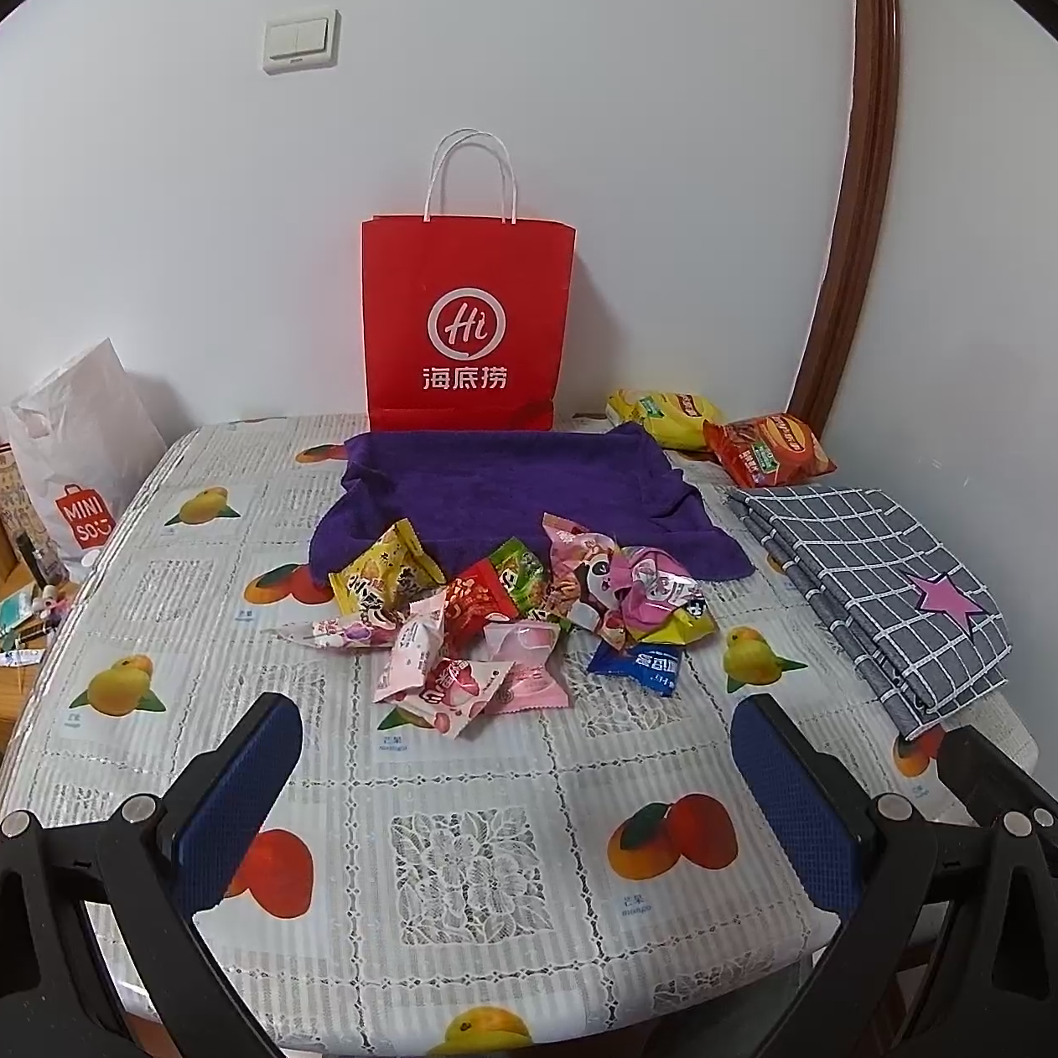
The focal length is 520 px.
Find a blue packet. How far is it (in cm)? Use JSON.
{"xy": [638, 666], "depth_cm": 34.4}
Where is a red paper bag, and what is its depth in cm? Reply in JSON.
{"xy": [469, 325], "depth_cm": 51.8}
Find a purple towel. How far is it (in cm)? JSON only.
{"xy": [527, 489], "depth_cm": 53.8}
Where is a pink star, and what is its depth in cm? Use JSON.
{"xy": [949, 601], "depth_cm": 40.5}
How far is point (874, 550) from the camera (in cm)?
48.3
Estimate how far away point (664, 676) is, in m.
0.339
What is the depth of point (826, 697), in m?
0.341
